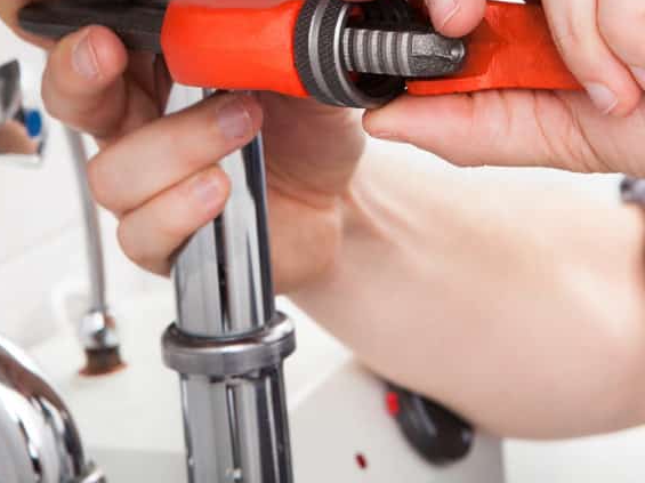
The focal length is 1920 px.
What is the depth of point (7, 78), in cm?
85.1
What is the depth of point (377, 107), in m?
0.625
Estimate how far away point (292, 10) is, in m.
0.610
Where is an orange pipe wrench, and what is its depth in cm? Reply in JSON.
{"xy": [313, 40], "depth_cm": 60.0}
